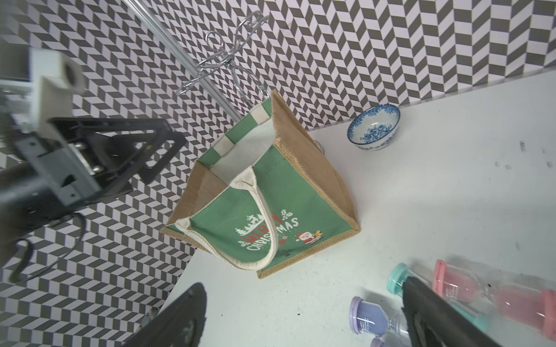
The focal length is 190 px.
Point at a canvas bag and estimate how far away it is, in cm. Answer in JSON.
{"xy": [265, 206], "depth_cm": 27.0}
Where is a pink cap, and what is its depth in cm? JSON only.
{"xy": [441, 264], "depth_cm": 24.7}
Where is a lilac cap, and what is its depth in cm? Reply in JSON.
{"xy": [356, 300], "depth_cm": 27.6}
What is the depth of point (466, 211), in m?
0.295
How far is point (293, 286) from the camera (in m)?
0.386
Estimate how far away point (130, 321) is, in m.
0.612
